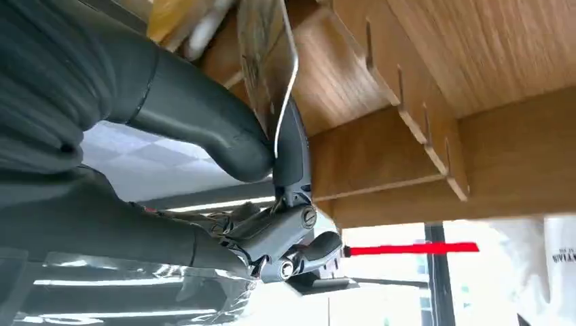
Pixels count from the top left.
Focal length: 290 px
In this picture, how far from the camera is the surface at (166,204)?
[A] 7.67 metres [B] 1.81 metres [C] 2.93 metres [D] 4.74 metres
[D] 4.74 metres
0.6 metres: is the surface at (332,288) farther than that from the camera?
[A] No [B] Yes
[B] Yes
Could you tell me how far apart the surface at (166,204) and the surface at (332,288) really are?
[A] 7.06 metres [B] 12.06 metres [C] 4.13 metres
[C] 4.13 metres
